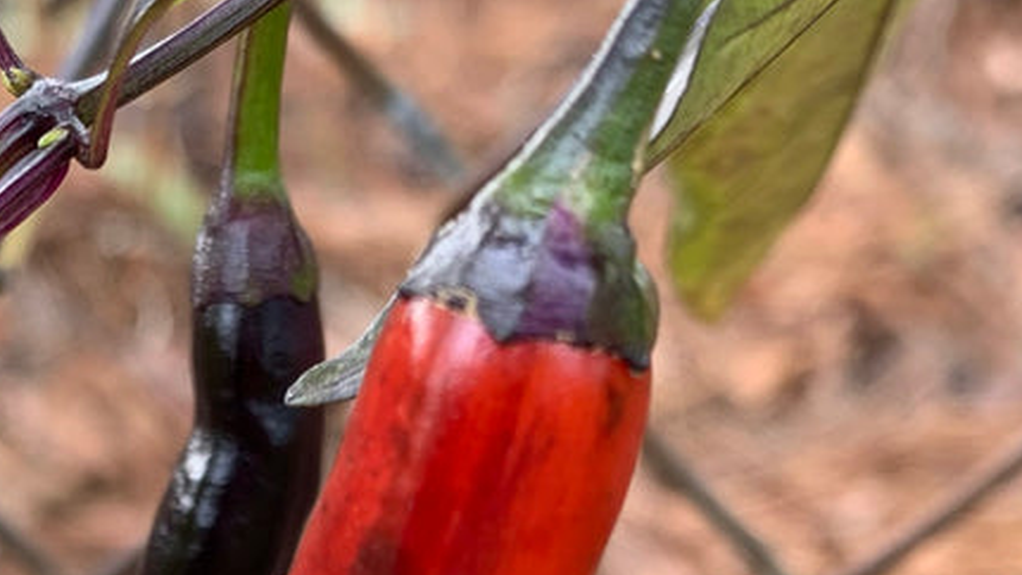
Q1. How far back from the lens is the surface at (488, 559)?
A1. 19.2 cm

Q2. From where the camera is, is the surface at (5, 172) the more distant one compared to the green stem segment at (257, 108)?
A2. no

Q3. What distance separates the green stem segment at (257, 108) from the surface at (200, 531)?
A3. 3.5 cm

